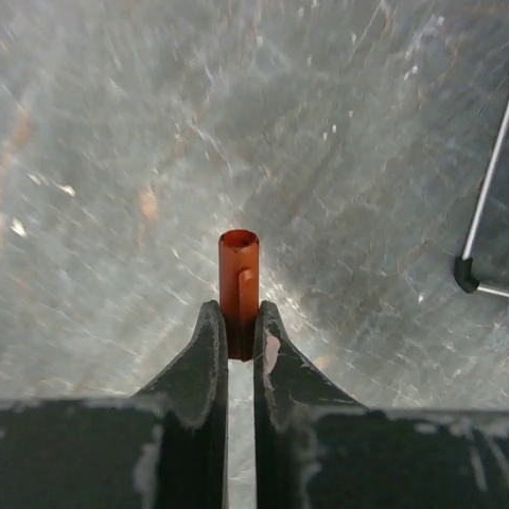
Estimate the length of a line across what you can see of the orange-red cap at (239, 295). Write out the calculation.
Real size ≈ 1.0 cm
Opposite edges: (220, 295), (258, 295)
Apparent size = 258 - 220 = 38 px
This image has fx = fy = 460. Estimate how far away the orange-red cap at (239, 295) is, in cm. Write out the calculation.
Distance = focal length × real size / apparent size = 460 × 1.0 / 38 = 12.1 cm
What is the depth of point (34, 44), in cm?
29.3
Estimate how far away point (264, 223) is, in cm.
31.4
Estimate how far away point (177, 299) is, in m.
0.330
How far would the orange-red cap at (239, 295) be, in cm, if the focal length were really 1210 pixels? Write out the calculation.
Distance = focal length × real size / apparent size = 1210 × 1.0 / 38 = 31.8 cm
